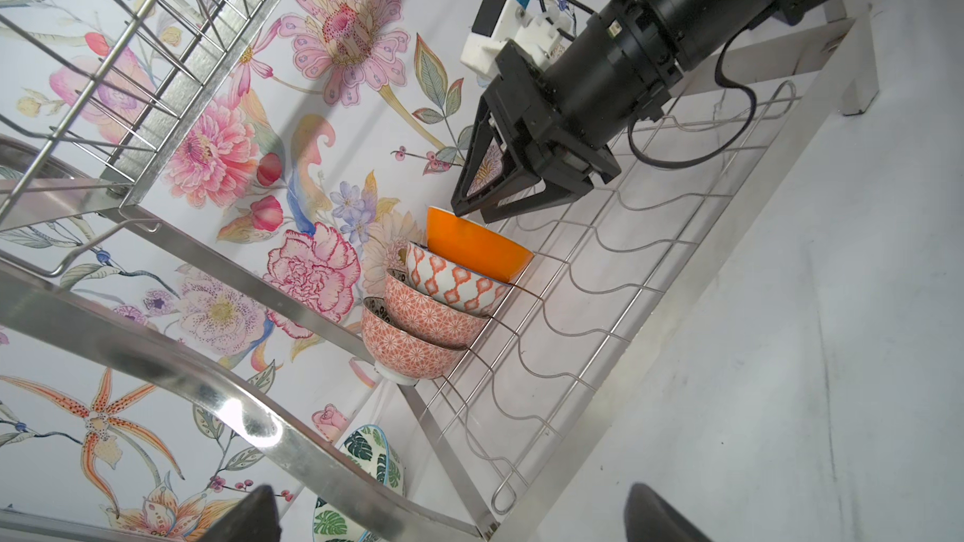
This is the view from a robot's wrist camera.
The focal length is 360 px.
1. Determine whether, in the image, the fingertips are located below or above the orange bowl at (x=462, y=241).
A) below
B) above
A) below
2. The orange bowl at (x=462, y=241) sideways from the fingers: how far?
right: 0.009 metres
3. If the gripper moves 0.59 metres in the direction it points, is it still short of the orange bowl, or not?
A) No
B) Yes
A) No
